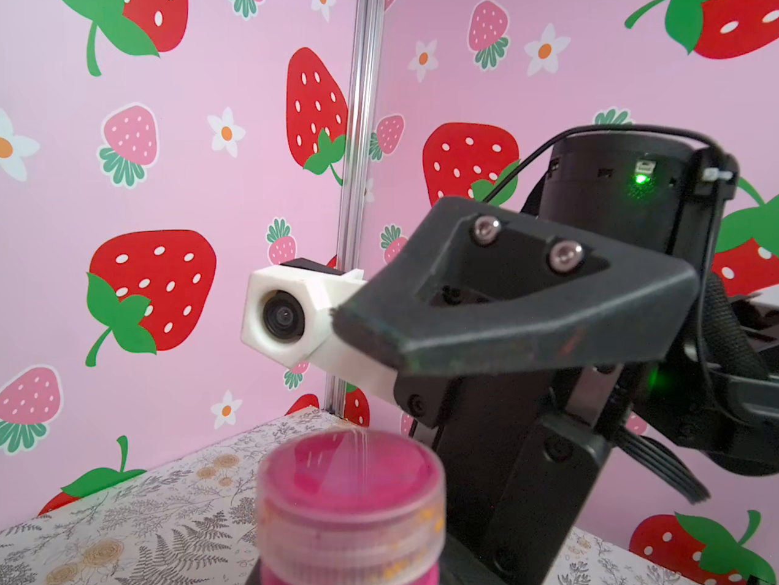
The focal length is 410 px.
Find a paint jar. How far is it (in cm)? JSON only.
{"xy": [370, 528], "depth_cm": 6.4}
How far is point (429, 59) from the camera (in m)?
0.713
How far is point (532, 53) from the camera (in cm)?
61.0
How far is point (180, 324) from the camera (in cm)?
63.9
